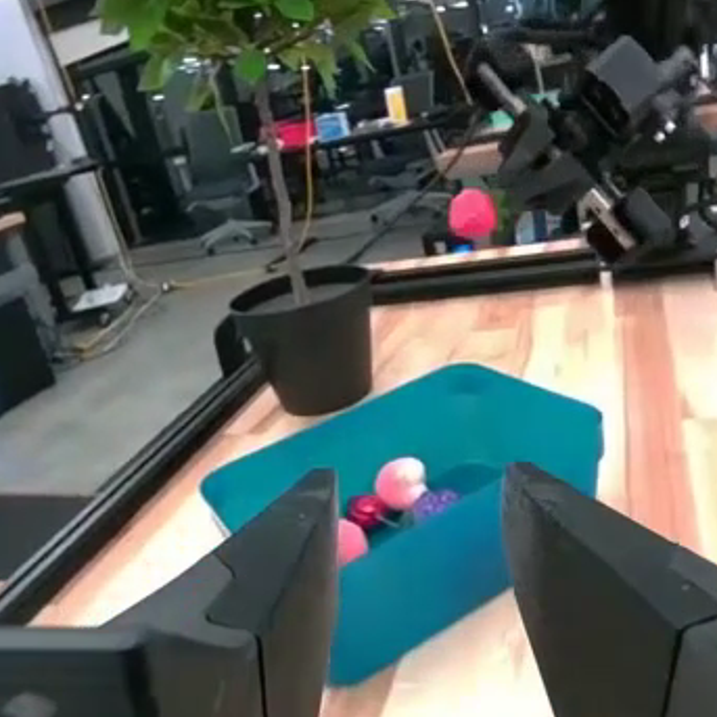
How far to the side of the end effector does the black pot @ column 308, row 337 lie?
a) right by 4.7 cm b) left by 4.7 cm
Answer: b
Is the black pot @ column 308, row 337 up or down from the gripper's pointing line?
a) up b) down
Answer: b
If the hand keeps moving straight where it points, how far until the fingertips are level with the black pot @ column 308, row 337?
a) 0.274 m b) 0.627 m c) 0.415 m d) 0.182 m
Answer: c
